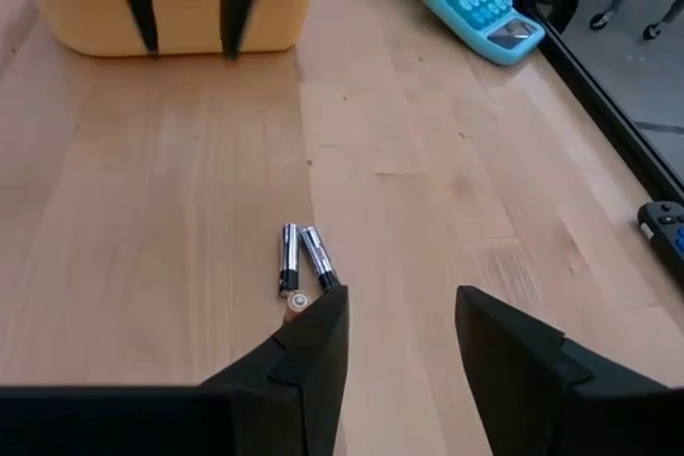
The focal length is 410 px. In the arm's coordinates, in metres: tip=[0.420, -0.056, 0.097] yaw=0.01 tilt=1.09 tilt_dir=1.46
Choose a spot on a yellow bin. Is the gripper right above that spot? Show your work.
Yellow bin: at (91, 24)
Spot straight below the gripper: (340, 417)
Offset right in the image ≈ -0.181 m
Offset up in the image ≈ 0.218 m
Image right, in the arm's axes = (cos(yaw), sin(yaw)) = (cos(0.01), sin(0.01)) = (1.000, 0.010)
Image up, in the arm's axes = (-sin(yaw), cos(yaw)) = (-0.010, 1.000)
Move = offset right × image right + offset up × image up = -0.181 × (1.000, 0.010) + 0.218 × (-0.010, 1.000) = (-0.183, 0.216) m
Goal = tip + move = (0.420, -0.056) + (-0.183, 0.216) = (0.237, 0.160) m
Length of the move = √((-0.183)² + 0.216²) = 0.283 m
Lined up (within 0.02 m)? 0.283 ≥ 0.02, so no
